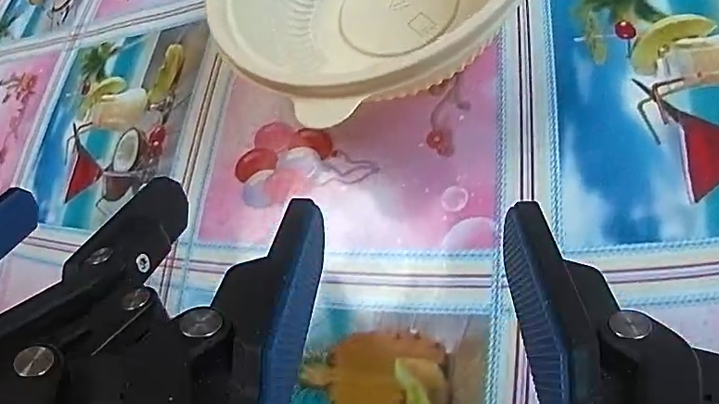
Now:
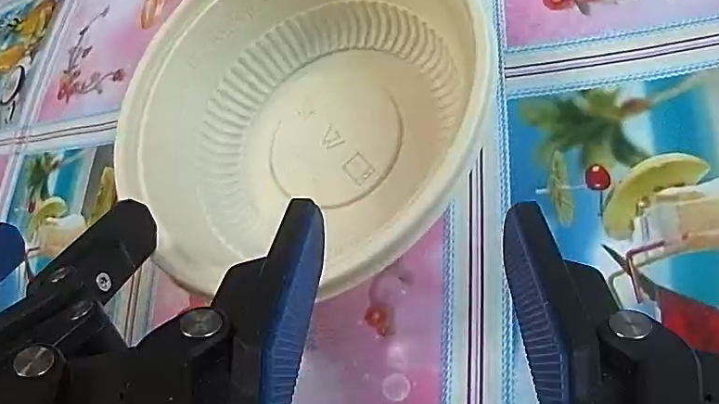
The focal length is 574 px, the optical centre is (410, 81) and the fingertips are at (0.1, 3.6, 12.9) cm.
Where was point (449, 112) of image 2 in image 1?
out of view
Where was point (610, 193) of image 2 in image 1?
[636, 41]
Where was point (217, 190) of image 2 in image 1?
[293, 45]
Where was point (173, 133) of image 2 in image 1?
out of view
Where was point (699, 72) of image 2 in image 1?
out of view
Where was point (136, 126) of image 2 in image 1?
out of view
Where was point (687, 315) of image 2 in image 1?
[706, 135]
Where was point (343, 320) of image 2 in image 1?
[405, 144]
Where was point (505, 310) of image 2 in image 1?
[553, 130]
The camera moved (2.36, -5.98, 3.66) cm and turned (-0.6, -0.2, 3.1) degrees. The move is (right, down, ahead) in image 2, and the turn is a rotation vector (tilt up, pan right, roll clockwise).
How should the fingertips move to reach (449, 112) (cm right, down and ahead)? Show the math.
In image 1: out of view, so can't triangulate
Estimated depth ≈ 20.6 cm
Right of the camera = (x - centre x) * depth / focal length = (449 - 410) * 20.6 / 574 = 1.4 cm
Down from the camera = (y - centre y) * depth / focal length = (112 - 81) * 20.6 / 574 = 1.1 cm
Offset = (right, down, depth) - fingertips = (1.4, 1.1, 20.6) - (0.1, 3.6, 12.9) = (1.3, -2.5, 7.7) cm
Would the fingertips close on that exact spot? no
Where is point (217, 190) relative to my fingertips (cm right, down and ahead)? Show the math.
In image 1: (293, 45)
Lens distortion: small
Corrected for the turn = (293, 45) rotated by (0.6, 0.2, -3.1) degrees = (293, 45)
Shift in y = 45 - 190 = -145 px
Pixels from centre = 45 - 81 = -36 px
Depth = (focal length * move down - pixels from centre * move ahead) / shift = (574 * (-5.98) - (-36) * 3.66) / (-145) = (-3432.52 - (-131.76)) / (-145) = -3300.76 / (-145) = 22.8 cm
Right of the camera ≈ -8.1 cm
Down from the camera ≈ 4.6 cm
Offset = (right, down, depth) - fingertips = (-8.1, 4.6, 22.8) - (0.1, 3.6, 12.9) = (-8.2, 1.0, 9.9) cm
Would the fingertips close on that exact spot? no
